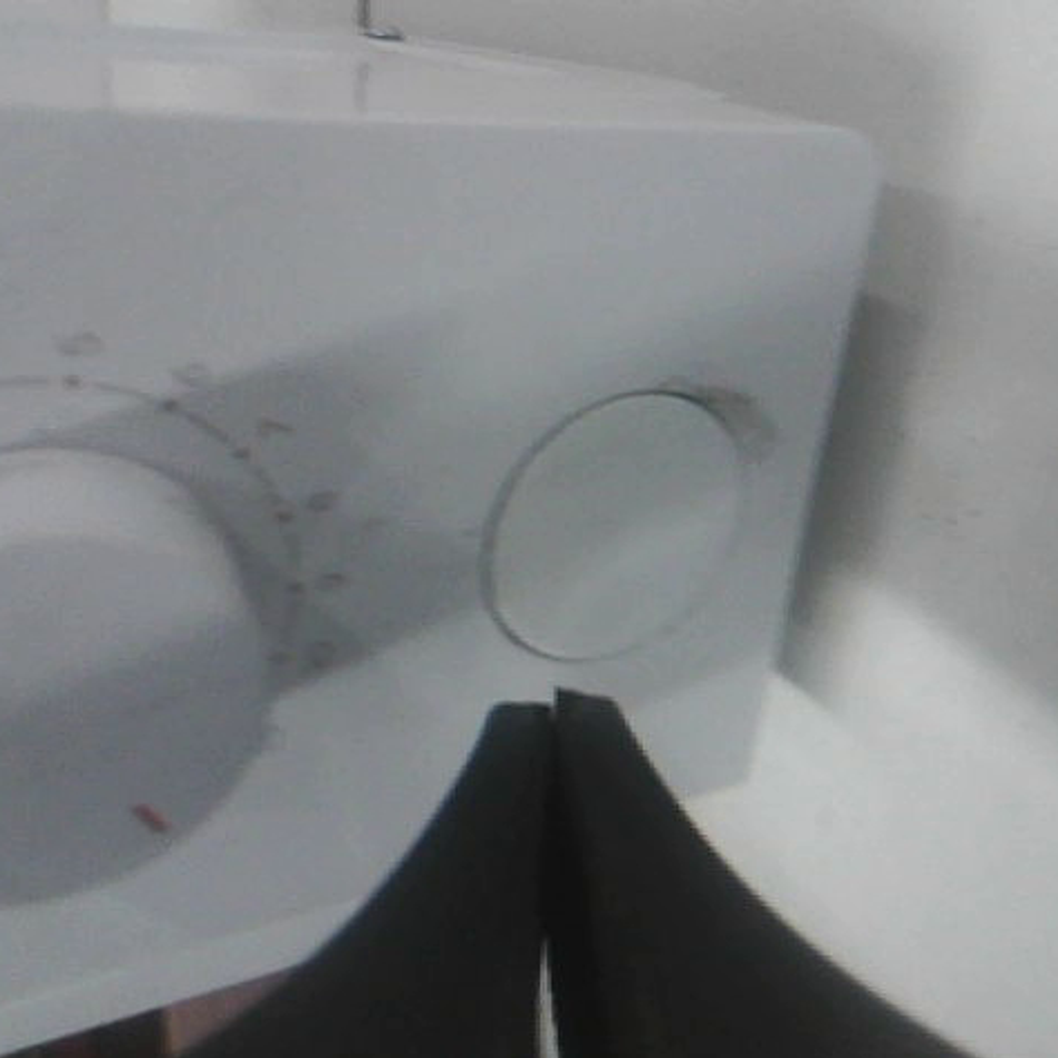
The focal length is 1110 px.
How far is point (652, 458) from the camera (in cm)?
13.2
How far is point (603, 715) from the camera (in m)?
0.112
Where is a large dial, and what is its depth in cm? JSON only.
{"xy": [21, 672], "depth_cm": 9.2}
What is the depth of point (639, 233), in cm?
12.0
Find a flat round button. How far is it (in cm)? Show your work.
Pixel: (612, 523)
Endpoints: (539, 655), (684, 394)
Span in pixels = √((684 − 539)² + (655 − 394)²) = 299 px
Actual span ≈ 3.7 cm
Depth = focal length × actual span / span in pixels = 1110 × 3.7 / 299 = 13.7 cm
